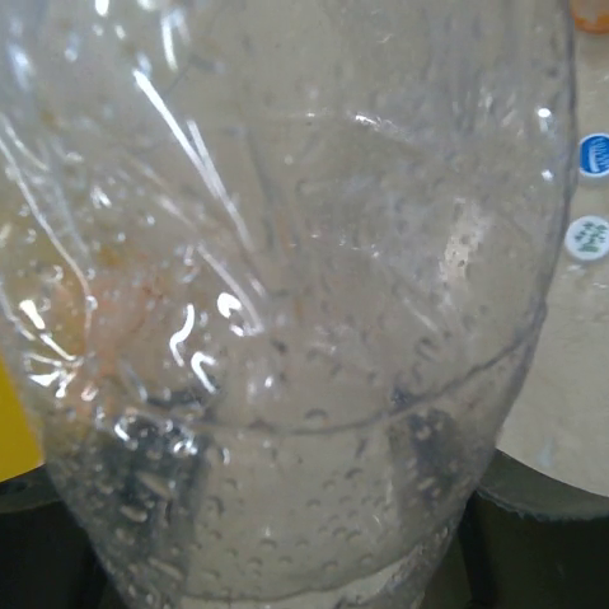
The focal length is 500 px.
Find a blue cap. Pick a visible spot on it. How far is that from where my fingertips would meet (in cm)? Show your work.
Where the fingertips would meet: at (301, 391), depth ≈ 14.8 cm
Blue cap: at (602, 149), depth ≈ 31.2 cm
Ahead = object depth - fingertip depth = 31.2 - 14.8 = 16.4 cm
Right of the fingertips ≈ 18.2 cm
Down from the fingertips ≈ -12.6 cm
Total distance = √(ahead² + right² + down²) = √(16.4² + 18.2² + (-12.6)²) = 27.5 cm
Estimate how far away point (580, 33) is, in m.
0.334
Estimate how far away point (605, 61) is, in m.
0.327
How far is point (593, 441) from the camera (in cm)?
31.6
